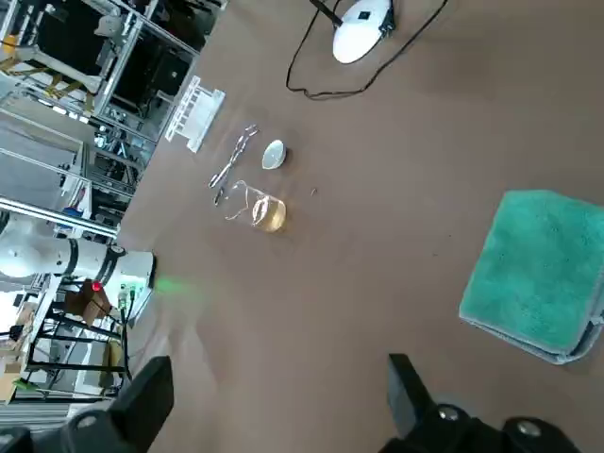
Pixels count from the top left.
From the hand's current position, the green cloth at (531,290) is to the right.
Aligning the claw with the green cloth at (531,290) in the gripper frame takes 22.4cm to the right and 2.6cm down.
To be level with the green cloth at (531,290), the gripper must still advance 18.7cm.
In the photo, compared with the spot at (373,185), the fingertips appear lower.
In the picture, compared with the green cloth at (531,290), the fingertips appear lower.
